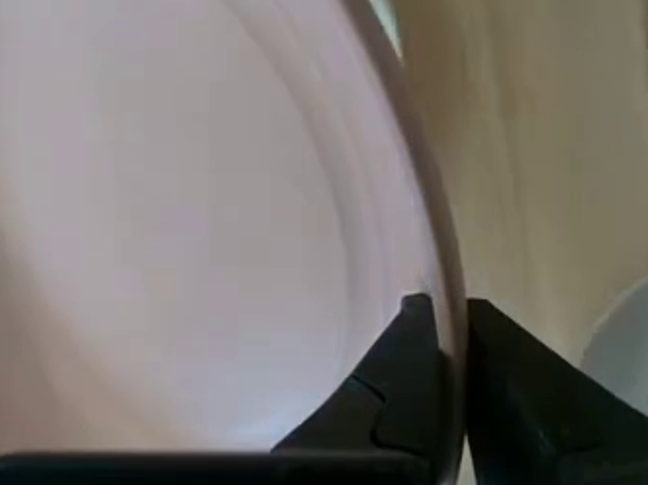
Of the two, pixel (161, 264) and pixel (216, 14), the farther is pixel (161, 264).
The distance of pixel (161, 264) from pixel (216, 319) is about 2.1 cm.
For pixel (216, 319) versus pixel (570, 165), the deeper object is pixel (570, 165).
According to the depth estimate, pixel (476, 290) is 33.2 cm from the camera.
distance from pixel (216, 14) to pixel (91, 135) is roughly 6.1 cm
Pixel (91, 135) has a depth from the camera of 16.6 cm.
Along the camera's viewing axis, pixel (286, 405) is 15.1 cm out.
